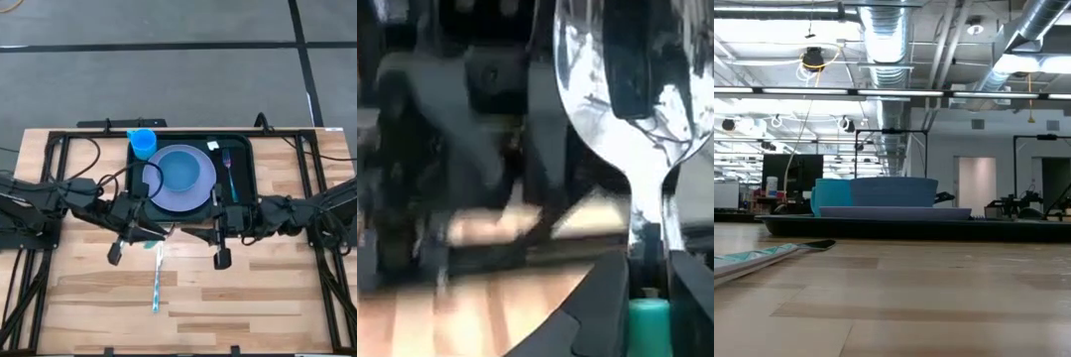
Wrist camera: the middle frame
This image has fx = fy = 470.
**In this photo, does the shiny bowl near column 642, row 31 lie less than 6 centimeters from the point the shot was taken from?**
nope

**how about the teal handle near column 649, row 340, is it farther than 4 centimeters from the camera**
yep

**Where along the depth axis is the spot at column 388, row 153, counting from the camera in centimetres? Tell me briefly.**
Approximately 18.8 centimeters.

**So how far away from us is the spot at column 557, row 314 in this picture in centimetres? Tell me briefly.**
Approximately 7.4 centimeters.

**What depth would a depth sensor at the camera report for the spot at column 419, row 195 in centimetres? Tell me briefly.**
It's roughly 19.0 centimeters from the lens.

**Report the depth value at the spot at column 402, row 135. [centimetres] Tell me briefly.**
18.6 centimeters from the camera.

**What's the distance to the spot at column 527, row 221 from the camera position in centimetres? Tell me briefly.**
Depth: 79.8 centimeters.

